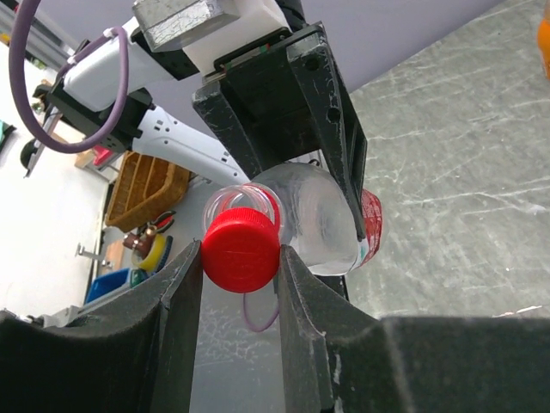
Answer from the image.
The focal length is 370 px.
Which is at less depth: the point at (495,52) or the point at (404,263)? the point at (404,263)
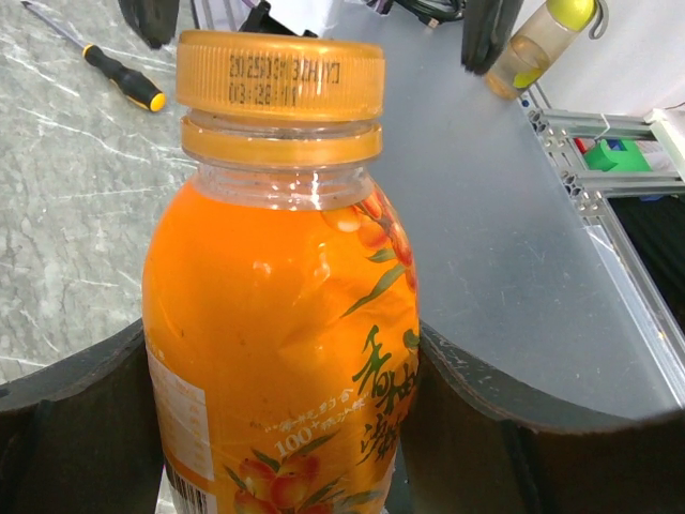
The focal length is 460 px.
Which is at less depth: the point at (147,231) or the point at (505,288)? the point at (147,231)
